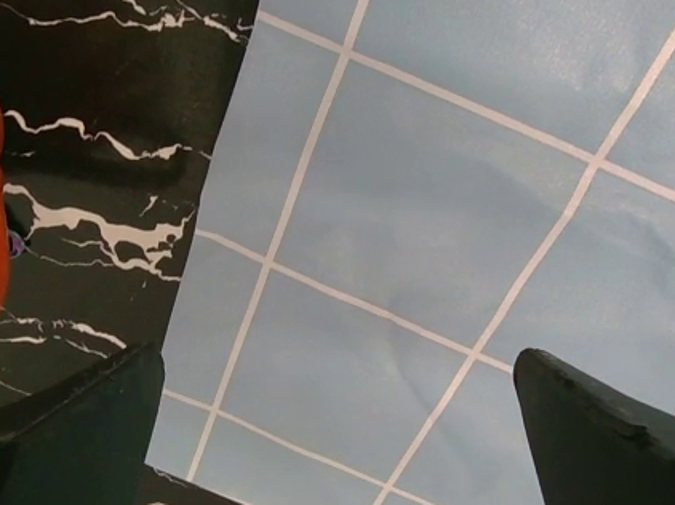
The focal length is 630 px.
Input: Check whether the distance from the camera to the spot at pixel (413, 267) exceeds 10 cm.
Output: Yes
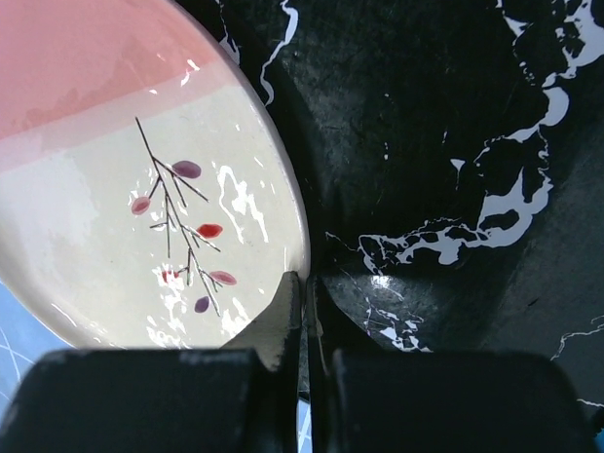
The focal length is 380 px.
Input: Check whether the distance from the camera to the spot at pixel (580, 63) exceeds 20 cm.
Output: No
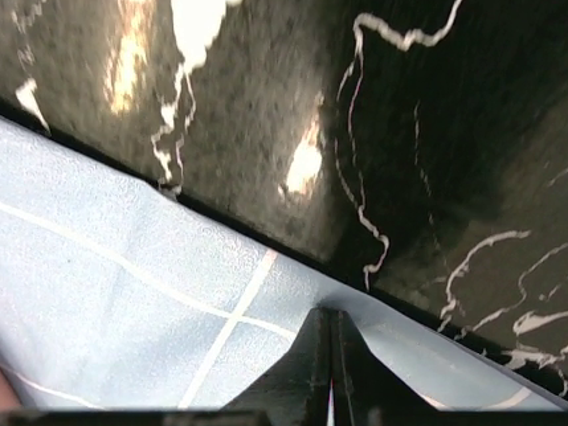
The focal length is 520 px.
Input: Check whether the distance from the camera to the spot at pixel (470, 351) exceeds 7.6 cm.
Output: Yes
